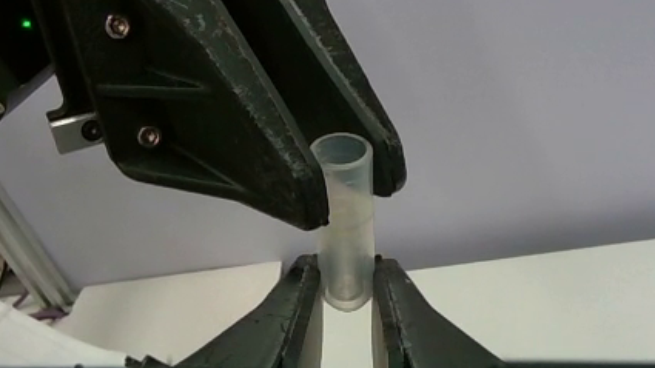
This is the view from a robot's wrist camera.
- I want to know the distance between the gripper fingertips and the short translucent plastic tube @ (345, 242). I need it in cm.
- about 2.5 cm
